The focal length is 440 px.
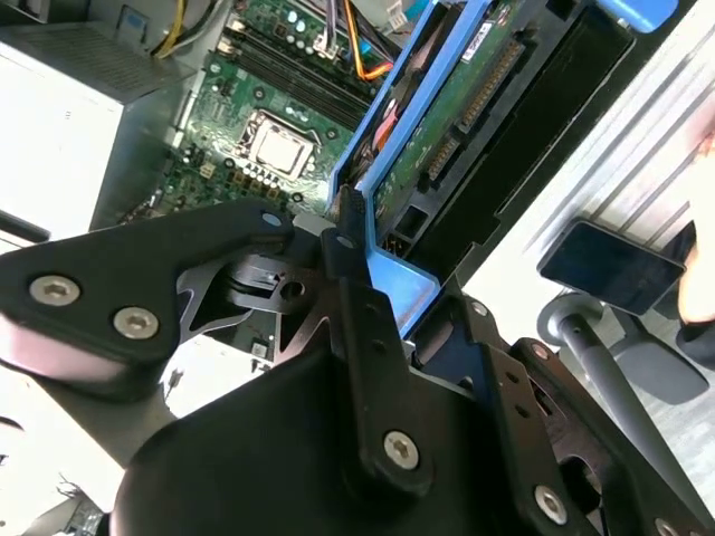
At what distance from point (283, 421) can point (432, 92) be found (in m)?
0.108

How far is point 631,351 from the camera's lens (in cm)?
70.9

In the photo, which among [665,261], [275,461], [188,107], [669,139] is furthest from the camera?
[665,261]

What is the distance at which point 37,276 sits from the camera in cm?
6.6

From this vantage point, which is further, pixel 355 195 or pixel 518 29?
pixel 355 195

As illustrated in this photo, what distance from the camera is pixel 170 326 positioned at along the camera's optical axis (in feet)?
0.228

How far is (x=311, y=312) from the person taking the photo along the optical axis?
100 millimetres

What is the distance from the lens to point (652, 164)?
1.488 ft

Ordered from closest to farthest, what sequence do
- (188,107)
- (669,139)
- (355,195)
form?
1. (355,195)
2. (188,107)
3. (669,139)

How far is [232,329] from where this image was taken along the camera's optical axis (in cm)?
37.0

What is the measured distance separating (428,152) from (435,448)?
0.084m

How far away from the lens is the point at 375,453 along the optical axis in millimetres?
61

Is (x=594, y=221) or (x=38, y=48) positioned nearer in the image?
(x=38, y=48)

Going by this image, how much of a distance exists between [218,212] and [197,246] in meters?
0.015

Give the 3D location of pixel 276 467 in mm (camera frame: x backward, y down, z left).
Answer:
(-60, 28, 11)

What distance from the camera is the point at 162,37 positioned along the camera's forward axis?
38.8 cm

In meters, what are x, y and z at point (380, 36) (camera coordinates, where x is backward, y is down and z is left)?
(-0.335, -0.175, -0.018)

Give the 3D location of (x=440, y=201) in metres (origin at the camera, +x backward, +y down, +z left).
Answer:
(-0.132, -0.019, -0.025)

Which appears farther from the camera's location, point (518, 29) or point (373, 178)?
point (373, 178)

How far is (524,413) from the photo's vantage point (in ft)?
0.282

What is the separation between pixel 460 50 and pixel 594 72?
37 mm

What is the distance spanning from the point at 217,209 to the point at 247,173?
1.166 feet

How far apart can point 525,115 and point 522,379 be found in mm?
70
